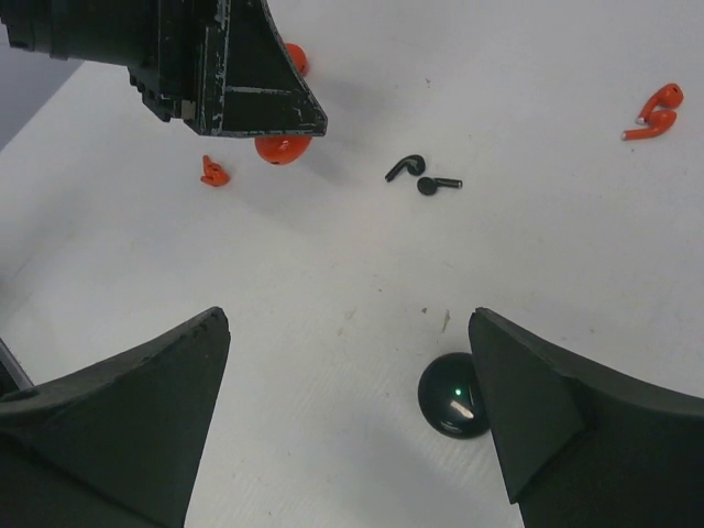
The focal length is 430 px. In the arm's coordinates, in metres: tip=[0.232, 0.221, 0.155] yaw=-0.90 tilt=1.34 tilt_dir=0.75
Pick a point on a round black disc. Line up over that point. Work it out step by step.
Round black disc: pixel (455, 394)
Where the gripper would land: (416, 381)
Gap right in the image: about 0.023 m
Gap up in the image: about -0.009 m
Image right, in the arm's axes = (cos(yaw), sin(yaw)) = (cos(-0.90), sin(-0.90)) = (0.622, -0.783)
Image up, in the arm's axes = (-sin(yaw), cos(yaw)) = (0.783, 0.622)
Move = gap right * image right + gap up * image up = 0.023 * (0.622, -0.783) + (-0.009) * (0.783, 0.622) = (0.007, -0.024) m
Goal = tip + move = (0.232, 0.221) + (0.007, -0.024) = (0.239, 0.197) m
Length of the move = sqrt(0.007^2 + (-0.024)^2) = 0.025 m
Already lined up (within 0.02 m)? 0.025 >= 0.02, so no
